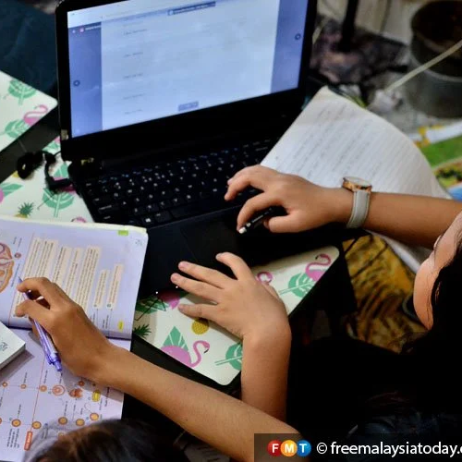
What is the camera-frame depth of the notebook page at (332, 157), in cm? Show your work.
Edges: (274, 145), (428, 252)
Actual size parallel to the image plane ≈ 30.5 cm
Apparent size = sqrt((428 - 274)^2 + (252 - 145)^2) = 188 px
Focal length ≈ 660 px
Depth = focal length * actual size / apparent size = 660 * 30.5 / 188 = 107.1 cm
